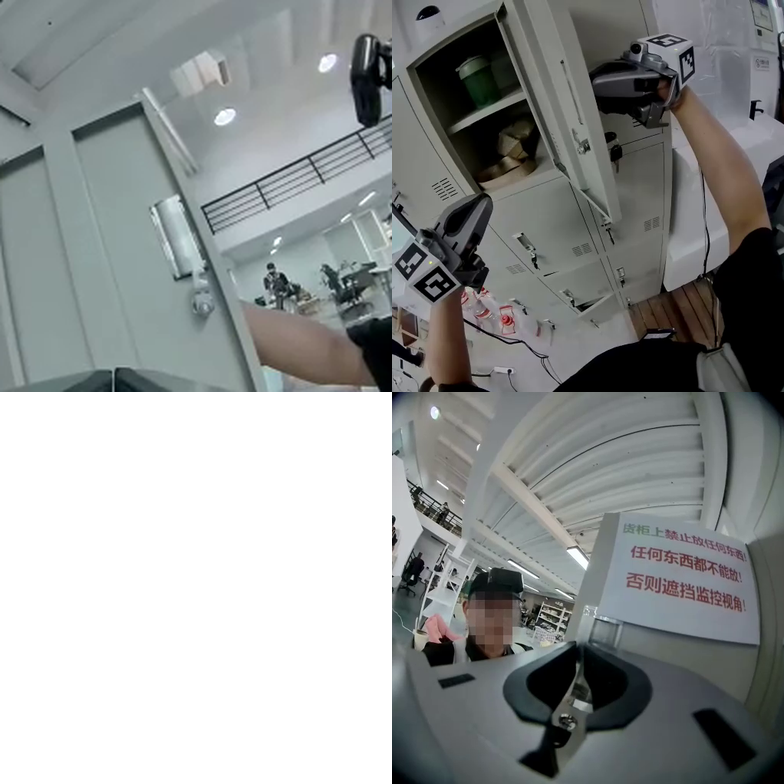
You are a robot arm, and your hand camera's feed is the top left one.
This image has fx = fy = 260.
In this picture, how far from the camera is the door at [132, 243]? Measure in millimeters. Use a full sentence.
In camera coordinates, the door at [132, 243] has a depth of 301 millimeters.
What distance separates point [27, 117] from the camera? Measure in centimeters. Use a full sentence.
The estimated depth of point [27, 117] from the camera is 124.7 centimeters.
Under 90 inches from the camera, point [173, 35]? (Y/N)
Y
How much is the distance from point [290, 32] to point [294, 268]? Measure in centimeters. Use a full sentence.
The distance separating point [290, 32] and point [294, 268] is roughly 531.6 centimeters.
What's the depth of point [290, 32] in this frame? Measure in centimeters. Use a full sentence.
Relative to the camera, point [290, 32] sits at a depth of 504.3 centimeters.
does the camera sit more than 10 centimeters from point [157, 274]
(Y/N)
Y
